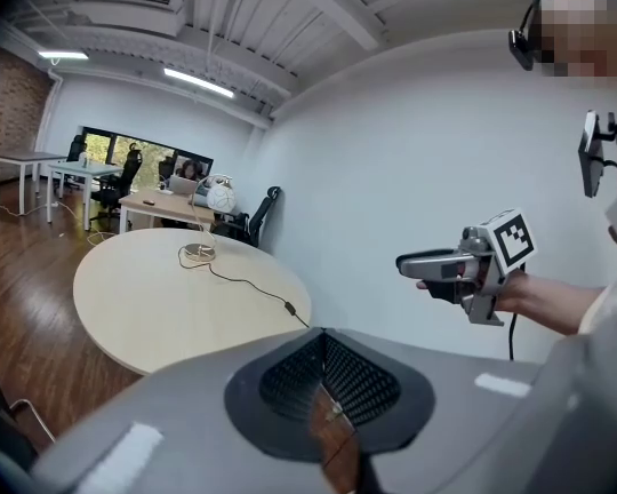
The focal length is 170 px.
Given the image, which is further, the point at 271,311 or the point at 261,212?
the point at 261,212

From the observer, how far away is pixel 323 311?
119.8 centimetres

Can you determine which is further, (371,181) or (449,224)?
(371,181)

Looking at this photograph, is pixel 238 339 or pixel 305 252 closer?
pixel 238 339

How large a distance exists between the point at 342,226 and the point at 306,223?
0.421 meters

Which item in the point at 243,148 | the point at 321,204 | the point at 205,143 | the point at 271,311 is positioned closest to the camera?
the point at 271,311

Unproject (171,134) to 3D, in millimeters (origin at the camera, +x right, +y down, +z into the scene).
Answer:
(-2844, -2320, 2690)

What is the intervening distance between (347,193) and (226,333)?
1.093 m

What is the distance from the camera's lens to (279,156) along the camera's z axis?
2265 mm

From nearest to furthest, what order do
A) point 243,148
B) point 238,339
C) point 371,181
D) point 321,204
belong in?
point 238,339
point 371,181
point 321,204
point 243,148

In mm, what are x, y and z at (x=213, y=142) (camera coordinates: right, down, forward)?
(-2098, -2278, 3196)

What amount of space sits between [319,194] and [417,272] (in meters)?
1.312

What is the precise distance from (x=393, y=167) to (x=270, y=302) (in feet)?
3.247

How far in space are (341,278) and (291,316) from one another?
57.0 centimetres

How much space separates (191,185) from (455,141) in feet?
7.885

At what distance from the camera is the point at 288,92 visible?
2.130 m

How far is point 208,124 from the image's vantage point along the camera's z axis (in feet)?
9.779

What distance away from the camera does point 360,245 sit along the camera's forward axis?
104.0 centimetres

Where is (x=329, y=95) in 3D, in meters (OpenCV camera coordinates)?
(0.220, -1.706, 1.568)

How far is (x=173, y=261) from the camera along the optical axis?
63.4 cm

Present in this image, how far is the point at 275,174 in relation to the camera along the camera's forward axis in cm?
223.0

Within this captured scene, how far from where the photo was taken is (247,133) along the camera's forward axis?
11.361 ft

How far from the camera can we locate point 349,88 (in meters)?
1.323
